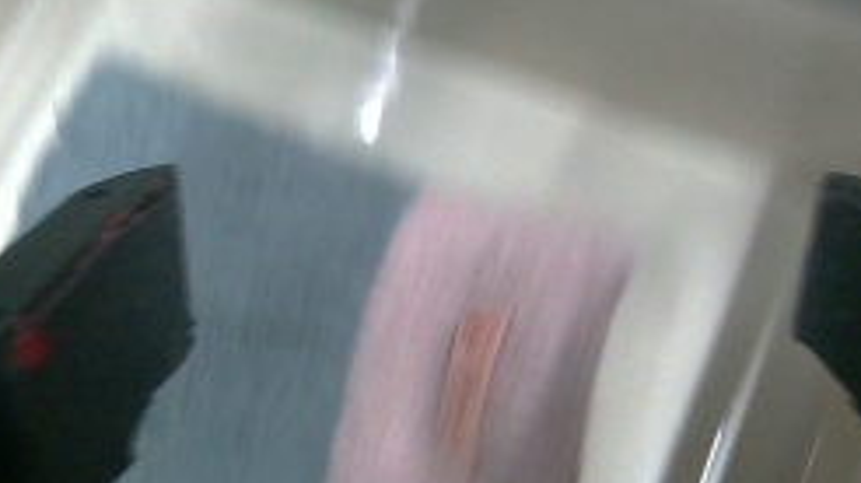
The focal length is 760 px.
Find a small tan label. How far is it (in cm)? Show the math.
Pixel: (488, 320)
Edge pixels: (450, 464), (486, 310)
Apparent size = √((486 − 450)² + (464 − 310)²) = 158 px
True size ≈ 3.7 cm
Depth = focal length × true size ÷ apparent size = 760 × 3.7 ÷ 158 = 17.8 cm
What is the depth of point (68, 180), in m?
0.200
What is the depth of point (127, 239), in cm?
8.1
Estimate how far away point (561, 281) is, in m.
0.191
